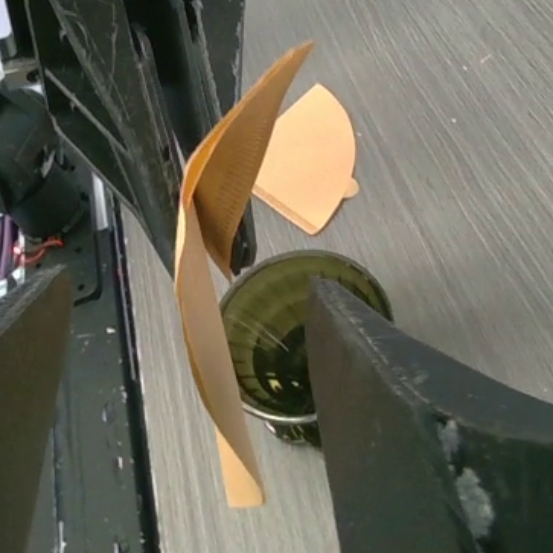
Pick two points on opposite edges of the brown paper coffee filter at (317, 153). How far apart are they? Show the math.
Actual size ≈ 9.8 cm
Edges: (270, 204), (349, 121)
Size in the image = √((349 - 270)² + (204 - 121)²) = 115 px
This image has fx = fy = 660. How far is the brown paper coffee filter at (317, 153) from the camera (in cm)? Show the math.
Distance = focal length × actual size / size in the image = 660 × 9.8 / 115 = 56.2 cm
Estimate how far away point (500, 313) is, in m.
0.417
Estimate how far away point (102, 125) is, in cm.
19.8
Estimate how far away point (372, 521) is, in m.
0.091
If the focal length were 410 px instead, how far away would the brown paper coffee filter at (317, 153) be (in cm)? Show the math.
Distance = focal length × actual size / size in the image = 410 × 9.8 / 115 = 34.9 cm
